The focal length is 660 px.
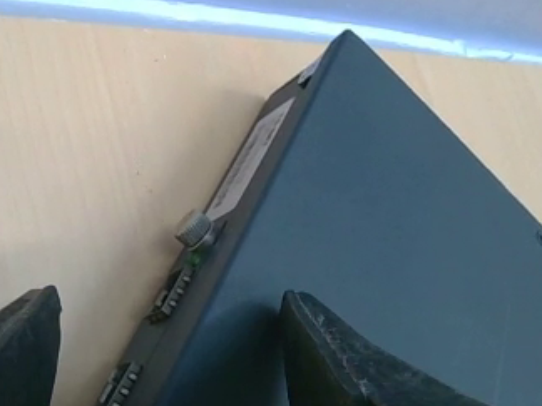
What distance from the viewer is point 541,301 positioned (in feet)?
0.750

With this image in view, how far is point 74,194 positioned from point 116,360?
0.047 meters

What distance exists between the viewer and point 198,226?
0.176m

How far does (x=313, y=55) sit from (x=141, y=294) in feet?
0.421

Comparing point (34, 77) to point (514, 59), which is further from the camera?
point (514, 59)

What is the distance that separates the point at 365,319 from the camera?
0.175 m

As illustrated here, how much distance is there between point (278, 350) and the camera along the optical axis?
15.3 centimetres

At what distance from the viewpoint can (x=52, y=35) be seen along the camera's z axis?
0.189 metres

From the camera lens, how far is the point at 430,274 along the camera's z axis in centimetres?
19.7

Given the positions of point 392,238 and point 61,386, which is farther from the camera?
point 392,238

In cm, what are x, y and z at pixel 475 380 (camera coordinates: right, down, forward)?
(5.9, 5.1, 19.5)

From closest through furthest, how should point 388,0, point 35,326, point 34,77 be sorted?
point 35,326, point 34,77, point 388,0

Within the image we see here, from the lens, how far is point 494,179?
0.772 ft

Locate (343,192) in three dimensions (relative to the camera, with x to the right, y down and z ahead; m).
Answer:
(0.020, -0.003, 0.185)

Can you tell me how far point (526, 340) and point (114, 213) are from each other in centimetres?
13.6

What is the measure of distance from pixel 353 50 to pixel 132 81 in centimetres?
6.9

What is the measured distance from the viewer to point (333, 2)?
0.872 feet

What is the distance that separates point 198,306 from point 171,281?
1.11 inches

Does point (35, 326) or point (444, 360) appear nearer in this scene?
point (35, 326)

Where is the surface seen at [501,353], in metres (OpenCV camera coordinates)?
(0.070, 0.046, 0.206)

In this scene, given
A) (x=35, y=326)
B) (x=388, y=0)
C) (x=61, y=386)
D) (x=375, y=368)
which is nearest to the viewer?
(x=375, y=368)

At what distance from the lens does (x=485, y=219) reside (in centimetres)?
22.4

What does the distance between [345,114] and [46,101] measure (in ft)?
0.284
